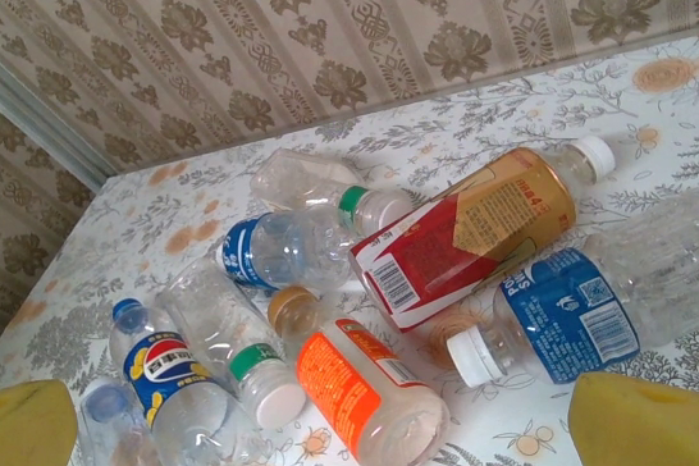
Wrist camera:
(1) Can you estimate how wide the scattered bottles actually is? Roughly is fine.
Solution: 54 mm
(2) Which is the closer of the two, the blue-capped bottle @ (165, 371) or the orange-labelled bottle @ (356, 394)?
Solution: the orange-labelled bottle
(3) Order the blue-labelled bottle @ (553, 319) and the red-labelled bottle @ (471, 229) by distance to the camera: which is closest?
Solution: the blue-labelled bottle
